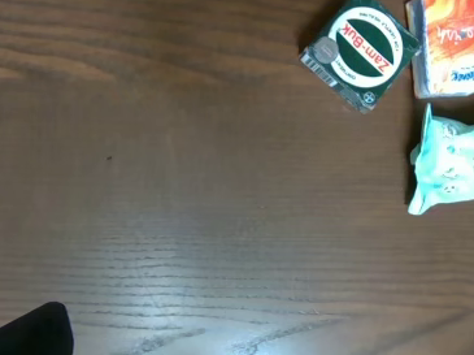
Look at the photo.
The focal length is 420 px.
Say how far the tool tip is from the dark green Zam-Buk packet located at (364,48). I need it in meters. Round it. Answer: approximately 0.25 meters
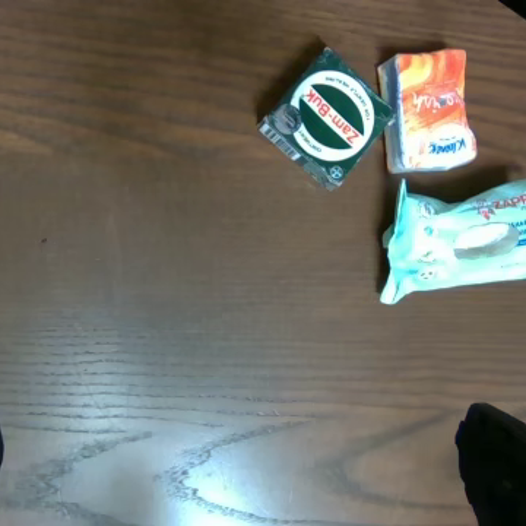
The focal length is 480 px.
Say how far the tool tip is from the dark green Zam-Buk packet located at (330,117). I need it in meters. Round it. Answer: approximately 0.25 meters
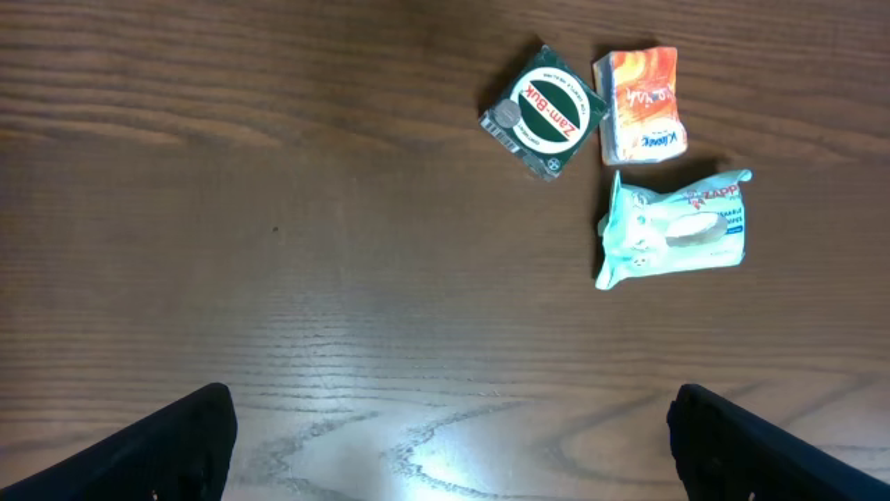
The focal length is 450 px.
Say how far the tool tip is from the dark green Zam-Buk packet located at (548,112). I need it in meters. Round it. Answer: approximately 0.25 meters
